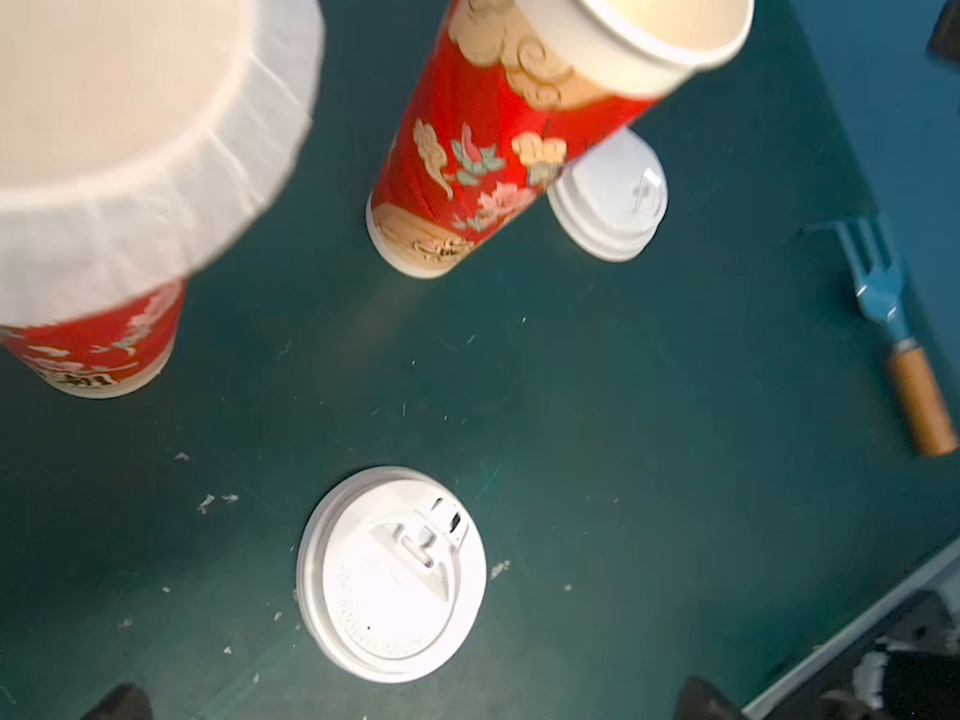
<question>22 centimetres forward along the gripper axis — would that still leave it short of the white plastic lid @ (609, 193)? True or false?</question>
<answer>true</answer>
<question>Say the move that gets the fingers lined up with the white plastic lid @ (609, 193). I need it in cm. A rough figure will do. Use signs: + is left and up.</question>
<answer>(-13, 3)</answer>
